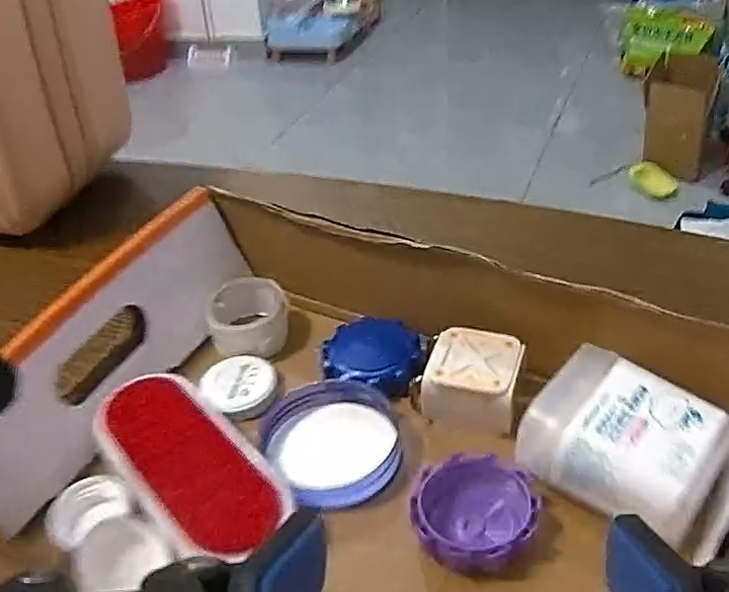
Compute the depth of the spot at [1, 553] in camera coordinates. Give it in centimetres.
Approximately 32.9cm

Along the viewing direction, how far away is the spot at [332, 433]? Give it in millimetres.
Approximately 360mm

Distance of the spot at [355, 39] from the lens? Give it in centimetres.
Approximately 295.5cm

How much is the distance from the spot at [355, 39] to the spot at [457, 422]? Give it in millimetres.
Approximately 2826mm

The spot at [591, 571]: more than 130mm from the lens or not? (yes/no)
Yes

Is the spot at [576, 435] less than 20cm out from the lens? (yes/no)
No

